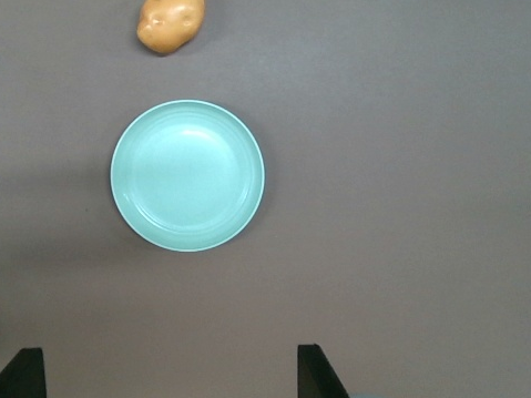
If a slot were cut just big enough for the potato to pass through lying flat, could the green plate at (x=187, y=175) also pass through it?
No.
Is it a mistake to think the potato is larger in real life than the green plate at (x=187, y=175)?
Yes.
